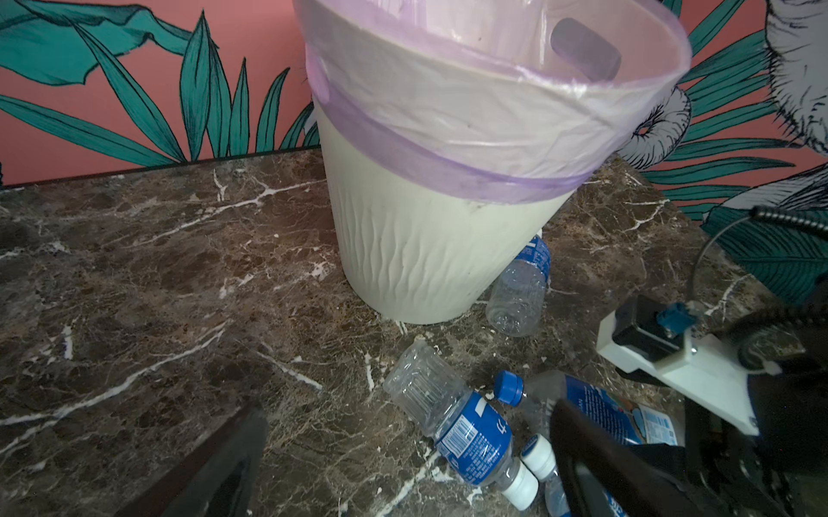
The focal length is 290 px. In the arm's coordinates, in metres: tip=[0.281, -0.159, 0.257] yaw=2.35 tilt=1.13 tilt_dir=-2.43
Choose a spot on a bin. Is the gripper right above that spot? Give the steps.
Bin: pixel (403, 250)
Where the gripper would land: (367, 467)
Error right in the picture ≈ 0.014 m
Error up in the picture ≈ 0.134 m
Picture right, in the arm's axes = (cos(yaw), sin(yaw)) = (cos(2.35), sin(2.35)) = (-0.703, 0.711)
Picture up, in the arm's axes = (-sin(yaw), cos(yaw)) = (-0.711, -0.703)
Move = error right × picture right + error up × picture up = 0.014 × (-0.703, 0.711) + 0.134 × (-0.711, -0.703) = (-0.105, -0.084) m
New position = tip + move = (0.281, -0.159) + (-0.105, -0.084) = (0.176, -0.243) m
Distance to move = √((-0.105)² + (-0.084)²) = 0.134 m
Lined up (within 0.02 m)? 0.134 ≥ 0.02, so no
